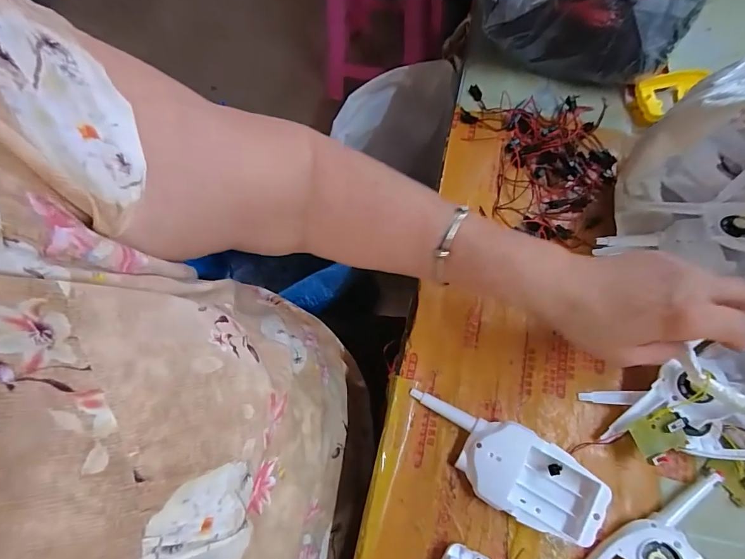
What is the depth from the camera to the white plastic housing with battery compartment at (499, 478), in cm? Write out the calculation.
Opposite edges: (410, 396), (608, 509)
True size across the line of sight ≈ 18.1 cm
Apparent size = √((608 - 410)² + (509 - 396)²) = 228 px
Focal length ≈ 390 px
Depth = focal length · true size / apparent size = 390 · 18.1 / 228 = 31.0 cm
